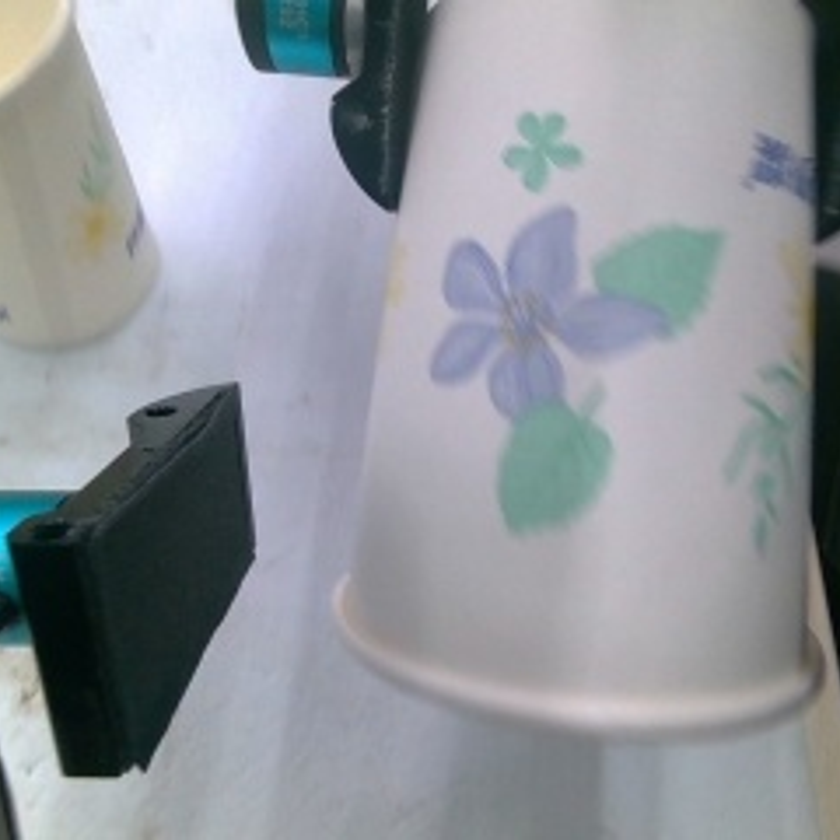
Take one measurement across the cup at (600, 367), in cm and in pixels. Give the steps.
Physical size ≈ 5.2 cm
Opposite edges: (376, 367), (810, 367)
Size in pixels = 810 - 376 = 434 px
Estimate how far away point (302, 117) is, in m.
0.254
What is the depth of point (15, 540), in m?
0.066
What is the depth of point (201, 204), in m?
0.237
